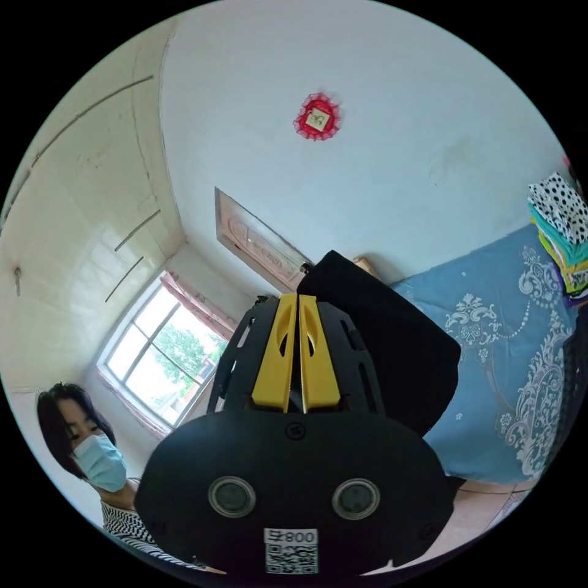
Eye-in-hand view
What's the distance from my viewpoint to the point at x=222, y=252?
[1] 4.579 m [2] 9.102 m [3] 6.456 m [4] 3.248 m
[4] 3.248 m

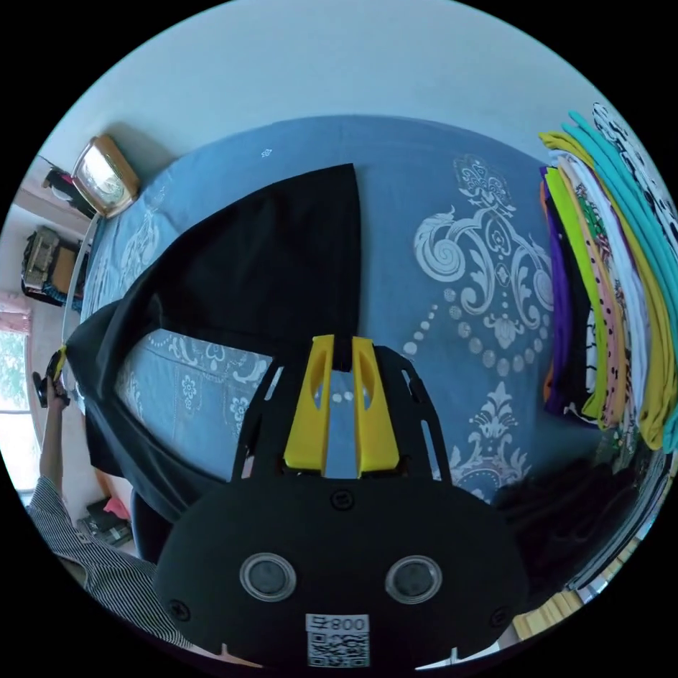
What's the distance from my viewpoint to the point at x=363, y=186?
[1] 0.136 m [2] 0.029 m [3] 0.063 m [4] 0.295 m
[4] 0.295 m

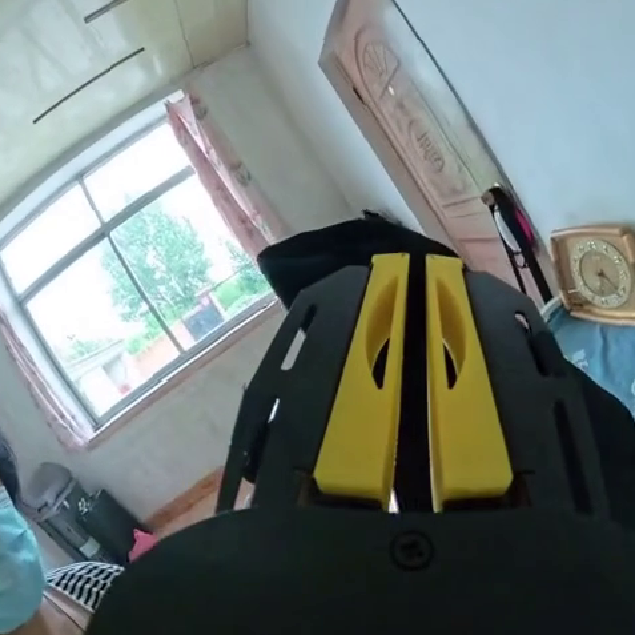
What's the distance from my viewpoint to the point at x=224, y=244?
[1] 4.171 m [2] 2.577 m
[1] 4.171 m

